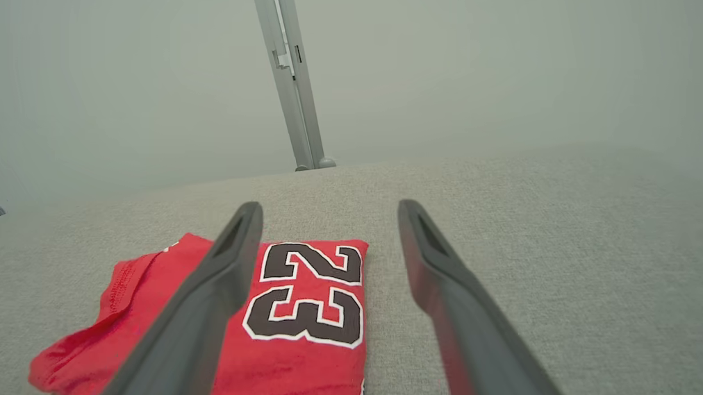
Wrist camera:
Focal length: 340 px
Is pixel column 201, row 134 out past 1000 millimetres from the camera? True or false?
false
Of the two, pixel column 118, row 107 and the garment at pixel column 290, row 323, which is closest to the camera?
Closer: the garment at pixel column 290, row 323
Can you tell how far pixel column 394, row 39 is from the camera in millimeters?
Somewhere near 677 millimetres.
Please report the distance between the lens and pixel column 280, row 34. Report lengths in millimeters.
Somewhere near 674 millimetres.
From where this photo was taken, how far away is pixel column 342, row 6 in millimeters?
It's roughly 649 millimetres from the lens.
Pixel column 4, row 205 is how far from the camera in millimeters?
About 943 millimetres from the camera.
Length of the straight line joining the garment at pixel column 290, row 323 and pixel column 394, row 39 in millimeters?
Around 616 millimetres.
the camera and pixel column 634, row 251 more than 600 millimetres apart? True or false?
false
